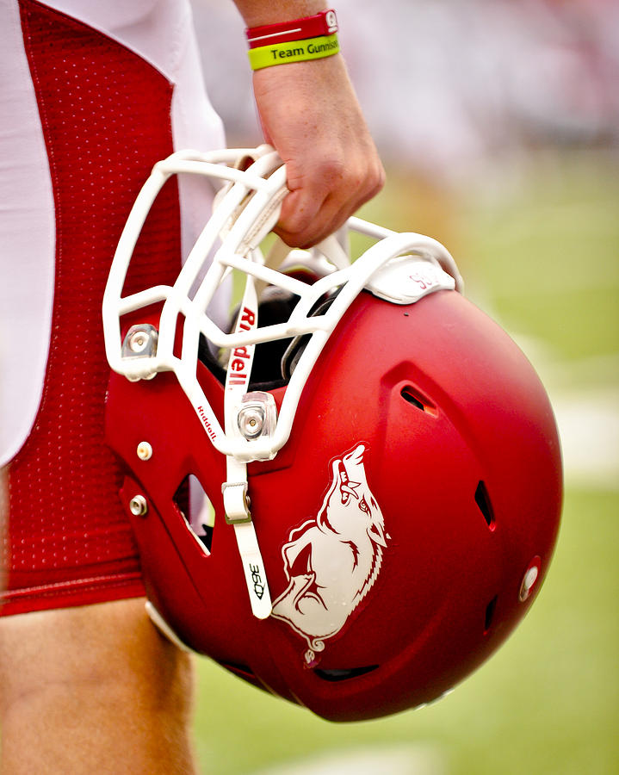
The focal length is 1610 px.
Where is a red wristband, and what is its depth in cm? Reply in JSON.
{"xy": [294, 29], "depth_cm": 98.2}
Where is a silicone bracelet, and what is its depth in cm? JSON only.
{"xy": [294, 52], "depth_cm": 98.5}
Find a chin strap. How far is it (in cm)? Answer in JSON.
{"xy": [239, 467], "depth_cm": 96.8}
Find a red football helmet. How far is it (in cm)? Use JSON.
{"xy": [327, 453], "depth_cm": 96.3}
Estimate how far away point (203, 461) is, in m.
0.988
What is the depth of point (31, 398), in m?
1.001
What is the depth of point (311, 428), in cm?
96.9
